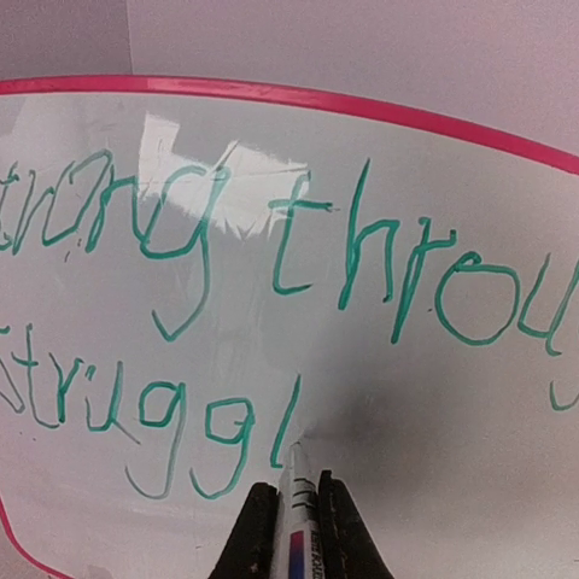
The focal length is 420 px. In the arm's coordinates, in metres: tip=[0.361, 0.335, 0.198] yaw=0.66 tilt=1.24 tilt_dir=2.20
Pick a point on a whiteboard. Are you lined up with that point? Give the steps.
Whiteboard: pixel (214, 270)
Going straight down, the gripper lands at: (304, 498)
Gap right in the image ~ -0.029 m
Gap up in the image ~ 0.068 m
Image right, in the arm's axes = (cos(yaw), sin(yaw)) = (cos(0.66), sin(0.66)) = (0.790, 0.613)
Image up, in the arm's axes = (-sin(yaw), cos(yaw)) = (-0.613, 0.790)
Move = gap right * image right + gap up * image up = -0.029 * (0.790, 0.613) + 0.068 * (-0.613, 0.790) = (-0.065, 0.036) m
New position = tip + move = (0.361, 0.335) + (-0.065, 0.036) = (0.296, 0.371) m
Distance to move = sqrt((-0.065)**2 + 0.036**2) = 0.074 m
Lined up (within 0.02 m)? 0.074 >= 0.02, so no
